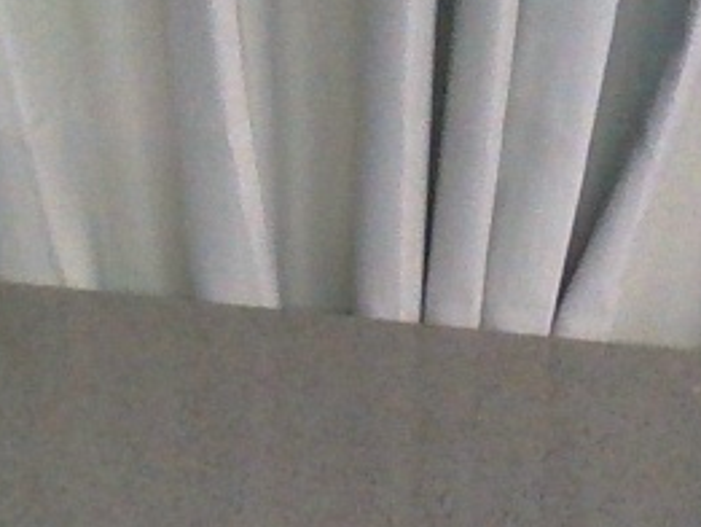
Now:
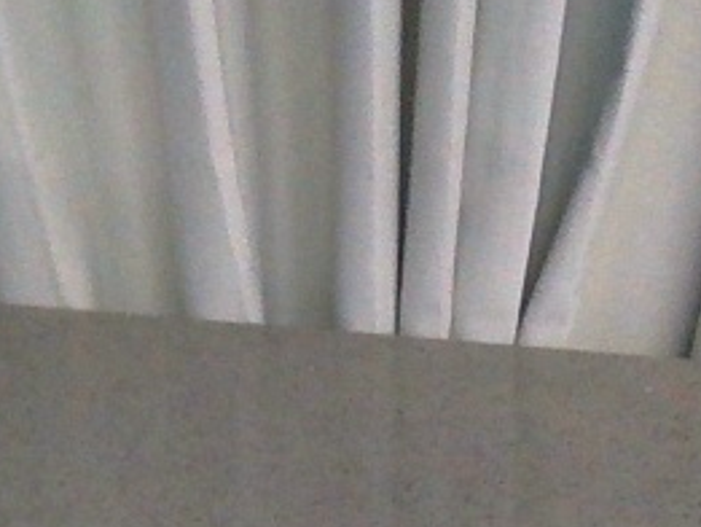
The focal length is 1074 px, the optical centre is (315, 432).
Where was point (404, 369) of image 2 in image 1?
[430, 362]
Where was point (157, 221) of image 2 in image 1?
[164, 197]
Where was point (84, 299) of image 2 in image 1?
[84, 276]
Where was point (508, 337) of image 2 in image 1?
[544, 327]
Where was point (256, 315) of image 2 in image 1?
[270, 298]
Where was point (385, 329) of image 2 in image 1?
[410, 317]
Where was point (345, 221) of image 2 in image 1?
[369, 202]
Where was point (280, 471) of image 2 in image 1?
[300, 479]
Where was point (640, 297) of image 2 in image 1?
[686, 288]
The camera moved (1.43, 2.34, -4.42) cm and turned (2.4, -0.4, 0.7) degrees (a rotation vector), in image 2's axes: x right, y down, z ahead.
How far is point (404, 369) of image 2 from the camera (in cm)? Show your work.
Same point in image 1: (430, 362)
Lens distortion: small
Corrected for the turn = (430, 362) rotated by (-2.4, 0.4, -0.7) degrees = (437, 406)
Parallax in y = 406 - 369 = 37 px
Pixels from centre = 406 - 432 = -26 px
Depth = (focal length * move down - pixels from centre * move ahead) / parallax = (1074 * 2.34 - (-26) * (-4.42)) / 37 = (2513.16 - 114.92) / 37 = 2398.24 / 37 = 64.8 cm
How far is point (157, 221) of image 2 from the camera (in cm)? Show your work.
Same point in image 1: (164, 197)
Lens distortion: small
Corrected for the turn = (164, 197) rotated by (-2.4, 0.4, -0.7) degrees = (170, 246)
Parallax in y = 246 - 221 = 25 px
Pixels from centre = 246 - 432 = -186 px
Depth = (focal length * move down - pixels from centre * move ahead) / parallax = (1074 * 2.34 - (-186) * (-4.42)) / 25 = (2513.16 - 822.12) / 25 = 1691.04 / 25 = 67.6 cm
